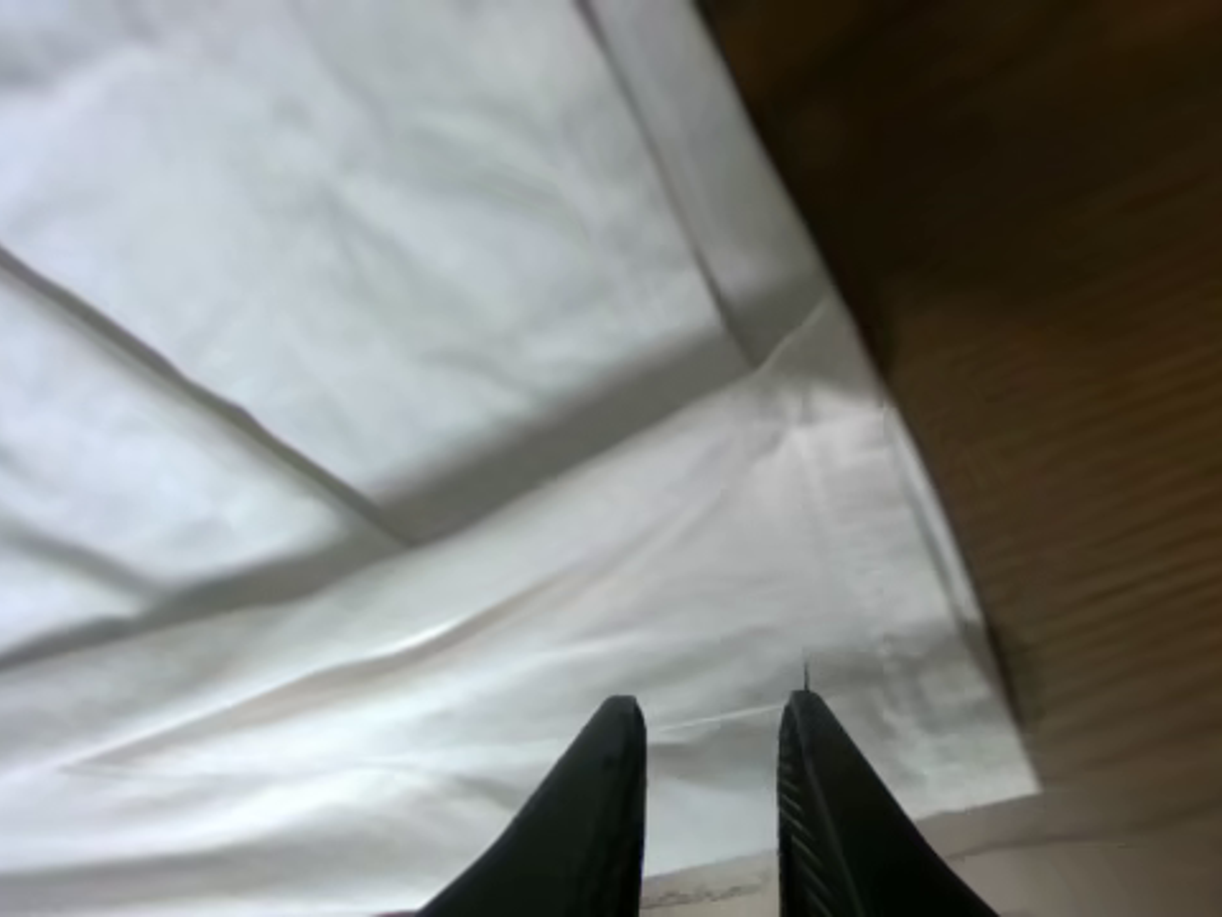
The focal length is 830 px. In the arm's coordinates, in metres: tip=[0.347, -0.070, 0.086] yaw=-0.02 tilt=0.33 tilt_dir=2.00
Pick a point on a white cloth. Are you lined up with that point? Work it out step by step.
White cloth: at (383, 482)
Going straight down, the gripper lands at: (776, 551)
Error right in the picture: about -0.097 m
Error up in the picture: about 0.013 m
Picture right, in the arm's axes = (cos(yaw), sin(yaw)) = (cos(-0.02), sin(-0.02)) = (1.000, -0.020)
Picture up, in the arm's axes = (-sin(yaw), cos(yaw)) = (0.020, 1.000)
Move = error right * picture right + error up * picture up = -0.097 * (1.000, -0.020) + 0.013 * (0.020, 1.000) = (-0.097, 0.015) m
New position = tip + move = (0.347, -0.070) + (-0.097, 0.015) = (0.250, -0.055) m
Length of the move = sqrt((-0.097)^2 + 0.015^2) = 0.098 m
Lined up (within 0.02 m)? 0.098 >= 0.02, so no
